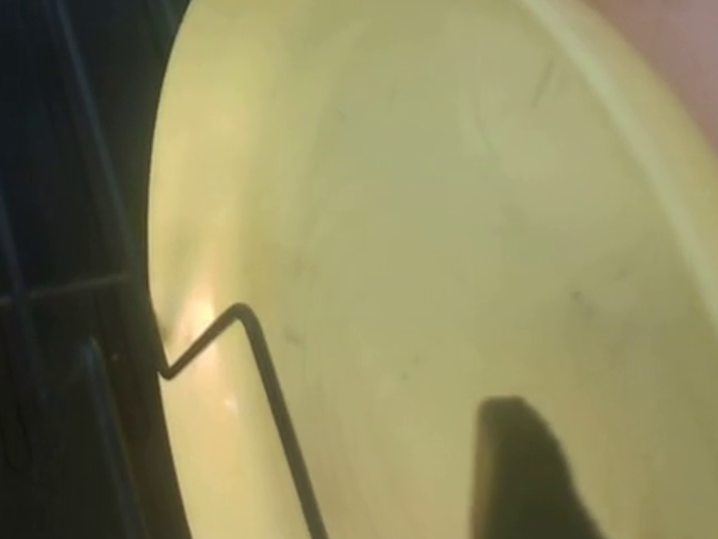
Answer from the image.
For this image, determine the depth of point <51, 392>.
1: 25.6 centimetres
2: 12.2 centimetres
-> 1
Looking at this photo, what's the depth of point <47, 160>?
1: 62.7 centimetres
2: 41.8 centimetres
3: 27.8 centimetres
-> 3
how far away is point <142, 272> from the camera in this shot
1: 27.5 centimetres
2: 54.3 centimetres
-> 1
